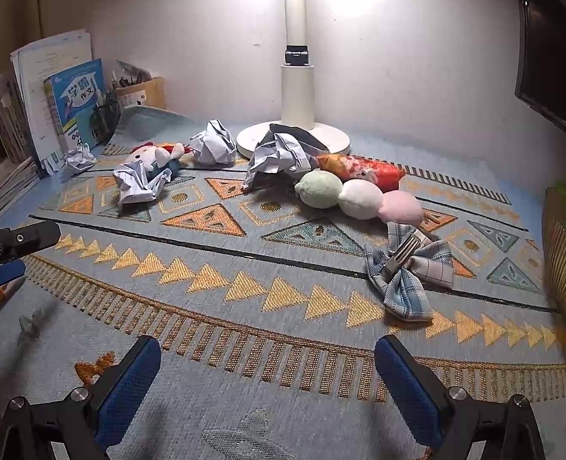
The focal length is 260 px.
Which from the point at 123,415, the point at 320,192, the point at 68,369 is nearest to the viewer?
the point at 123,415

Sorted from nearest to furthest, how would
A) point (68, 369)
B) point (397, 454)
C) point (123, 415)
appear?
1. point (123, 415)
2. point (397, 454)
3. point (68, 369)

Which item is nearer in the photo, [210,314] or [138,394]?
[138,394]

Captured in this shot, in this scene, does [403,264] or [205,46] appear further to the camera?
[205,46]

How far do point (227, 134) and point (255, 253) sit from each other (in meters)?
0.177

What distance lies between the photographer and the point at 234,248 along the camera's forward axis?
0.198 meters

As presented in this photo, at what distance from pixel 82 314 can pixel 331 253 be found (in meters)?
0.195

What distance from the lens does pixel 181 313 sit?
151 millimetres

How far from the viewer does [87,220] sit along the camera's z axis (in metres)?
0.238

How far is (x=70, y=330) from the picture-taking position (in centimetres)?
13.2

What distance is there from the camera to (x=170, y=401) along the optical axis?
0.347 feet

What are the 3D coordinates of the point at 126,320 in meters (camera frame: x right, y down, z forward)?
(-0.104, 0.058, 0.143)

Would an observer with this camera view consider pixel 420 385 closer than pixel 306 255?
Yes

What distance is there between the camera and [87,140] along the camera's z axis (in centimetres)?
44.0

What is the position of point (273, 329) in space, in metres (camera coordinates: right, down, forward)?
(-0.005, 0.057, 0.144)

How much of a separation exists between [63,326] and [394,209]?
27.5 cm

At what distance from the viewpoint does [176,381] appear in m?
0.116

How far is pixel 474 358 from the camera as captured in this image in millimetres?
120

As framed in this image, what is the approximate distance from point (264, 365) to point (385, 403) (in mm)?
70

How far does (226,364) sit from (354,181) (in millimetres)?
175

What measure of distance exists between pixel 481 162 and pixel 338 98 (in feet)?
0.884

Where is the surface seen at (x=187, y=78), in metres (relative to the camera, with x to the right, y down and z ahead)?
(-0.171, -0.292, 0.412)

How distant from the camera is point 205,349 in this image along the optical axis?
0.132 m
